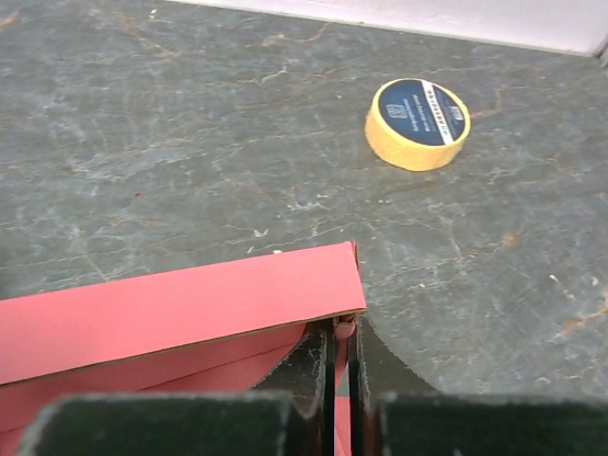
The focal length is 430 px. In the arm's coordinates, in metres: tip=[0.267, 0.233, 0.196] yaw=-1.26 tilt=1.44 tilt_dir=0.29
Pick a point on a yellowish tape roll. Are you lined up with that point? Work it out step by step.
Yellowish tape roll: at (417, 125)
Spot straight below the gripper: (297, 424)
Error right in the picture ≈ 0.102 m
Error up in the picture ≈ 0.279 m
Picture right, in the arm's axes = (cos(yaw), sin(yaw)) = (cos(-1.26), sin(-1.26)) = (0.306, -0.952)
Picture up, in the arm's axes = (-sin(yaw), cos(yaw)) = (0.952, 0.306)
Move = error right × picture right + error up × picture up = 0.102 × (0.306, -0.952) + 0.279 × (0.952, 0.306) = (0.297, -0.012) m
New position = tip + move = (0.267, 0.233) + (0.297, -0.012) = (0.564, 0.221) m
Distance to move = √(0.297² + (-0.012)²) = 0.297 m
Lined up (within 0.02 m)? 0.297 ≥ 0.02, so no
